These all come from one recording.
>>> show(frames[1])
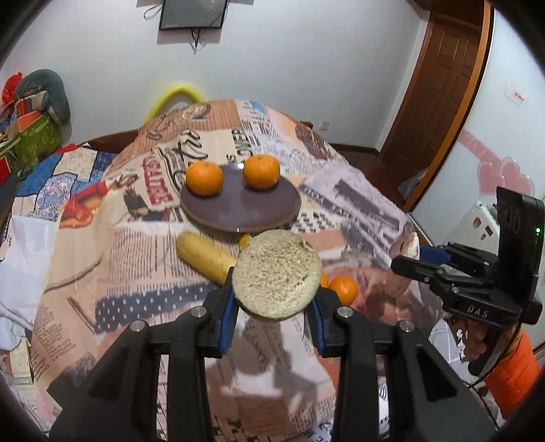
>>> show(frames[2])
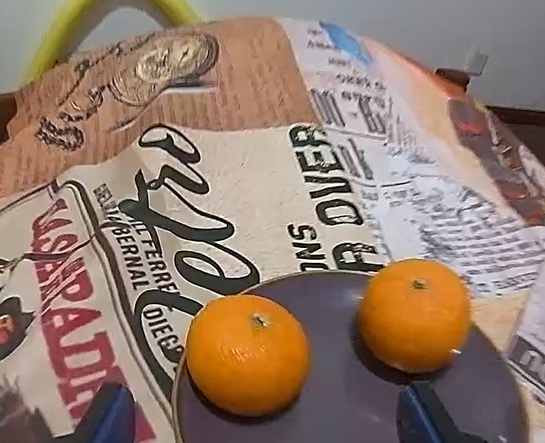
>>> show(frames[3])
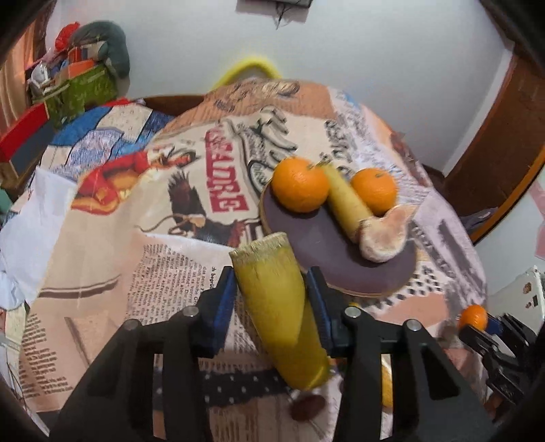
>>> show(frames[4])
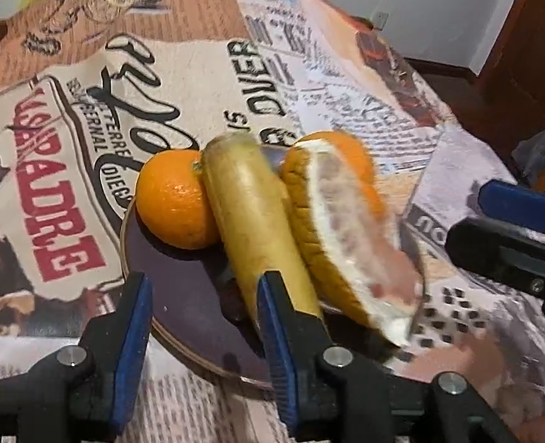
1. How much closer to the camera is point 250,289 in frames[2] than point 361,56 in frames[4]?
24.2 centimeters
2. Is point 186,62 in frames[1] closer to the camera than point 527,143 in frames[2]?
yes
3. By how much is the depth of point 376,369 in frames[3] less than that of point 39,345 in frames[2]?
19.1 centimeters
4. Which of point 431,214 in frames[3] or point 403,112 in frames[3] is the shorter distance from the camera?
point 431,214 in frames[3]
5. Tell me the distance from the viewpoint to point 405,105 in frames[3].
approximately 122.3 centimeters
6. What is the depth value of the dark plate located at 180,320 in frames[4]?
approximately 18.9 centimeters
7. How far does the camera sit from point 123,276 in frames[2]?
approximately 29.1 centimeters
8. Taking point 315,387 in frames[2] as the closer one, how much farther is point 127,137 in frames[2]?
approximately 18.0 centimeters
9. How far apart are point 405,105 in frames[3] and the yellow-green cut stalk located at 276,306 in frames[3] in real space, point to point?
approximately 179.3 centimeters
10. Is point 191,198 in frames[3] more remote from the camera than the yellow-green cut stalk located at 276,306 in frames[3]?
yes
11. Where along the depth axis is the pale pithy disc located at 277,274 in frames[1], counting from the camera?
approximately 9.4 centimeters
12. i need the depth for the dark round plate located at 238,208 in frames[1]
approximately 32.5 centimeters
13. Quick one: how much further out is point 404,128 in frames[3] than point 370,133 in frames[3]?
approximately 92.4 centimeters
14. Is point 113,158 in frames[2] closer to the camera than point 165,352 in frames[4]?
no
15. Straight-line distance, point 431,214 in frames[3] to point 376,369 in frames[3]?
approximately 35.5 centimeters
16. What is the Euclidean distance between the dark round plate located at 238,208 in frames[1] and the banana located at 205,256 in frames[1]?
approximately 12.4 centimeters
